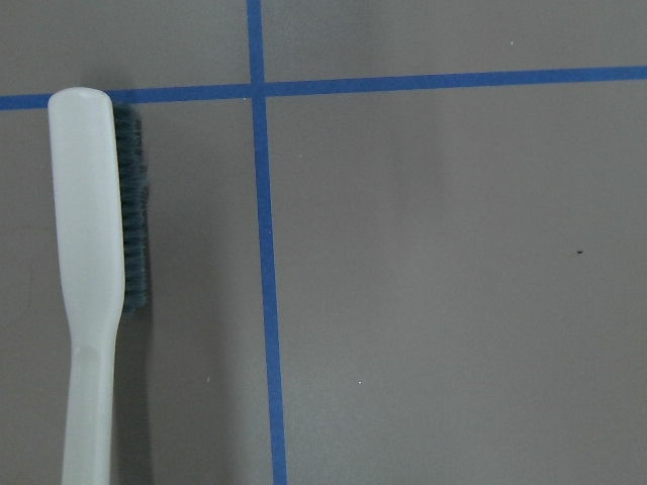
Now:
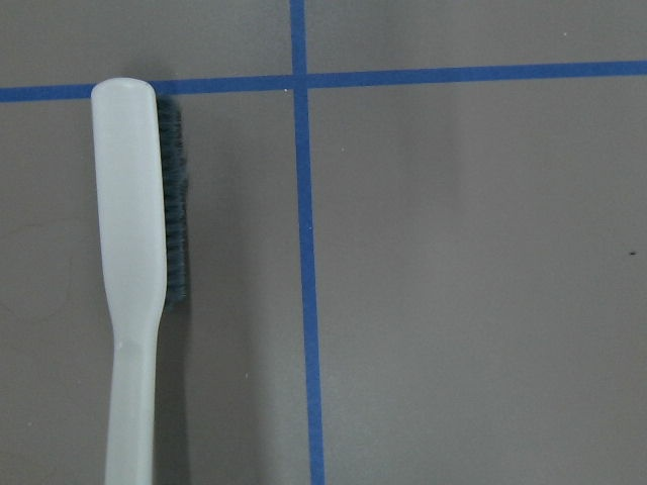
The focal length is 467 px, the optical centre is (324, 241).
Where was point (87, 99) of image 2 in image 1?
[45, 109]
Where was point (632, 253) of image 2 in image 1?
[579, 251]
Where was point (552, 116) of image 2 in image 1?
[502, 123]
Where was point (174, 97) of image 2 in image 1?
[133, 106]
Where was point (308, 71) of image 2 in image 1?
[266, 80]
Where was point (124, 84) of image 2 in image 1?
[81, 93]
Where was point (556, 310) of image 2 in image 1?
[509, 310]
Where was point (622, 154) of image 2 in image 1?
[569, 158]
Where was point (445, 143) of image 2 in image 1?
[399, 150]
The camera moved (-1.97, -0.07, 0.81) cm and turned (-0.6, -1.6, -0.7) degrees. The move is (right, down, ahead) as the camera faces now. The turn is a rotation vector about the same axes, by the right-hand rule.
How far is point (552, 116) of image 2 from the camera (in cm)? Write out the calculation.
Same point in image 1: (502, 123)
Lens distortion: small
With the camera's turn undone = (502, 123) rotated by (0.6, 1.6, 0.7) degrees = (519, 119)
Parallax in x = 519 - 552 = -33 px
Pixels from centre = 519 - 324 = 195 px
Depth = (focal length * move right - pixels from centre * move ahead) / parallax = (467 * (-1.97) - 195 * 0.81) / (-33) = (-919.99 - 157.95) / (-33) = -1077.94 / (-33) = 32.7 cm
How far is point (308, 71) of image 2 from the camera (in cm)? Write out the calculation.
Same point in image 1: (266, 80)
Lens distortion: small
With the camera's turn undone = (266, 80) rotated by (0.6, 1.6, 0.7) degrees = (281, 74)
Parallax in x = 281 - 308 = -27 px
Pixels from centre = 281 - 324 = -43 px
Depth = (focal length * move right - pixels from centre * move ahead) / parallax = (467 * (-1.97) - (-43) * 0.81) / (-27) = (-919.99 - (-34.83)) / (-27) = -885.16 / (-27) = 32.8 cm
